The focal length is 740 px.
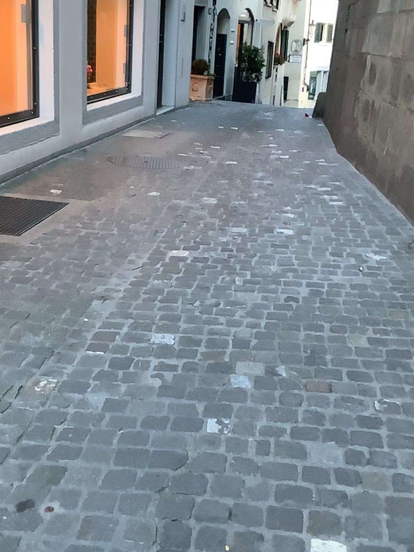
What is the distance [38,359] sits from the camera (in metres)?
2.82

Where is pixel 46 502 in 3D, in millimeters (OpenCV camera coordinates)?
(-434, 611, 1995)

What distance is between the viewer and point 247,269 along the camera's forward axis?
391 centimetres

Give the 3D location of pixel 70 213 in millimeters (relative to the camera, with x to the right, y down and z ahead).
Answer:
(-912, -417, 4907)

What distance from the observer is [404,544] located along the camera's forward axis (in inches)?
73.4

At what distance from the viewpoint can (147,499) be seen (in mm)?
2022

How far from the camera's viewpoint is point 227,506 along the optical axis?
2.00m

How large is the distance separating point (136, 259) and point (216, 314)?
2.94 ft

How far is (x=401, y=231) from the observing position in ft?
15.7

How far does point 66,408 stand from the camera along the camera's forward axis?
8.19 feet

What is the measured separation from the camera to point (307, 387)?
8.70 ft

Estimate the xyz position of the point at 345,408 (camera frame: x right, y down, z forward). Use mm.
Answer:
(464, 444, 2513)

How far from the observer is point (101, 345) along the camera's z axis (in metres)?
2.97

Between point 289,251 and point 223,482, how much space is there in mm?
2282
